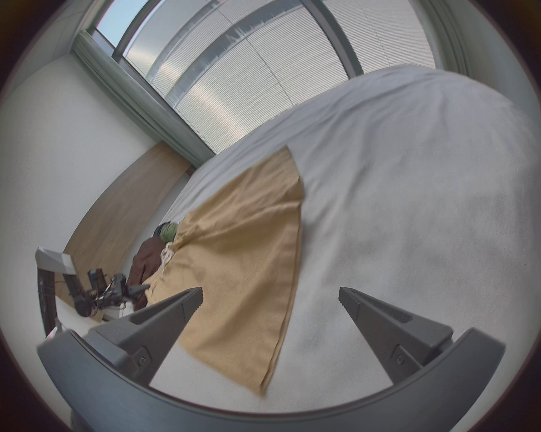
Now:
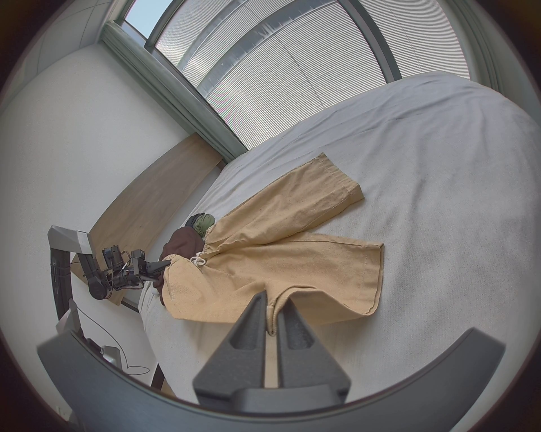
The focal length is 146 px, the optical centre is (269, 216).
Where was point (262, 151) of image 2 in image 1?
[227, 154]
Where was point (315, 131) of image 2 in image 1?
[274, 131]
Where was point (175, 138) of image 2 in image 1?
[142, 147]
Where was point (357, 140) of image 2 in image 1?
[308, 135]
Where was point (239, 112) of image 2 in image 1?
[205, 117]
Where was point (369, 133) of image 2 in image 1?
[320, 127]
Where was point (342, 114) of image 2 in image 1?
[301, 112]
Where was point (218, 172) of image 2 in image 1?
[187, 179]
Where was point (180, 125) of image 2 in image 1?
[147, 133]
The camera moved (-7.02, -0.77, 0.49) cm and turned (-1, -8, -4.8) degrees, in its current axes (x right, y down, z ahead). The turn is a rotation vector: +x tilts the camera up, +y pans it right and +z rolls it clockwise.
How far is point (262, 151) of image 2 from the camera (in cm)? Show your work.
In image 1: (227, 154)
Lens distortion: small
Without the rotation = (227, 154) rotated by (1, 8, 4.8) degrees = (253, 150)
Parallax in x = 253 - 262 = -9 px, too small to triangulate
Depth by eye ~ 91.3 cm
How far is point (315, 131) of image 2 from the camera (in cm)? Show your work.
In image 1: (274, 131)
Lens distortion: too large to triangulate
Depth by eye ~ 59.2 cm
